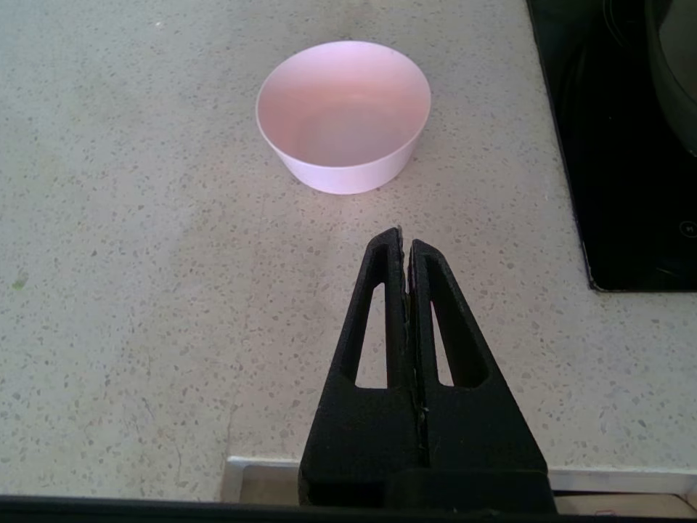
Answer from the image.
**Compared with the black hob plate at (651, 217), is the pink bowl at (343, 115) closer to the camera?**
nope

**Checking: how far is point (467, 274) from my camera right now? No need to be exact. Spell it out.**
three hundred four millimetres

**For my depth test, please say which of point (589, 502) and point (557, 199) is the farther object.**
point (557, 199)

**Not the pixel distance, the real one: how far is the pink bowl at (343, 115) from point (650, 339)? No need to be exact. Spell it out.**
two hundred sixty millimetres

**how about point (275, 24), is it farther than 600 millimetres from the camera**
nope

